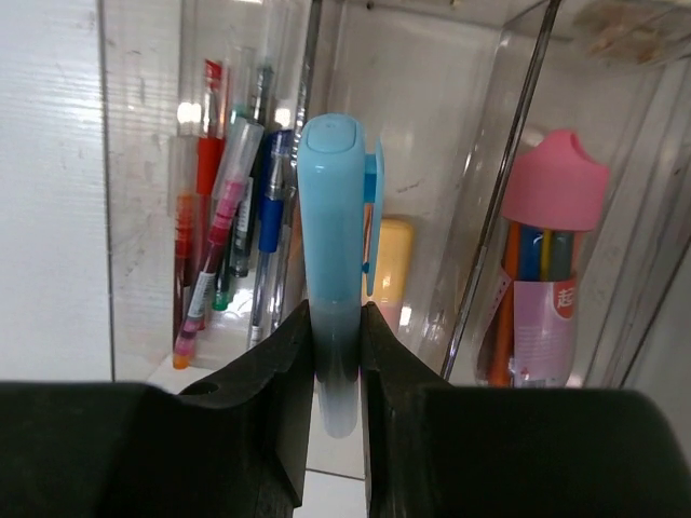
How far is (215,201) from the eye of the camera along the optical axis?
0.226 m

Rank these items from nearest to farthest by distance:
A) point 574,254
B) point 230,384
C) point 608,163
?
point 230,384 < point 574,254 < point 608,163

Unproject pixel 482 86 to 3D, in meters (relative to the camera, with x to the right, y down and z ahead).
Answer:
(0.062, -0.082, 0.205)

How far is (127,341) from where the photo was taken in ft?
0.885

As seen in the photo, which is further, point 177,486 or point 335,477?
point 335,477

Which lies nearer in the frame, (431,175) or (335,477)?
(431,175)

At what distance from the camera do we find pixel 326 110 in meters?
0.211

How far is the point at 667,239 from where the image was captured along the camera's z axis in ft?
0.731

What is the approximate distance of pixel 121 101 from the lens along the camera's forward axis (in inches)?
8.65

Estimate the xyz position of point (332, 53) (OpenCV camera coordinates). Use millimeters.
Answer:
(-11, -98, 203)

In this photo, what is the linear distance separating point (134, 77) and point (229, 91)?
0.169ft

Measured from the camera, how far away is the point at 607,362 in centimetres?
24.9

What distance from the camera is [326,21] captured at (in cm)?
19.9

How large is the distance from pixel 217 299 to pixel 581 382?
0.222 metres

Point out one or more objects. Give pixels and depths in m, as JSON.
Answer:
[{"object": "pink-capped tube", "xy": [551, 216], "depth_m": 0.182}, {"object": "light-blue marker", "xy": [333, 194], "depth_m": 0.086}]

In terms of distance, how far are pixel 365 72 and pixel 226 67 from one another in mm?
69

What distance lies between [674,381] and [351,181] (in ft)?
0.832

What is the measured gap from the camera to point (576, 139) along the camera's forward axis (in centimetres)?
17.9
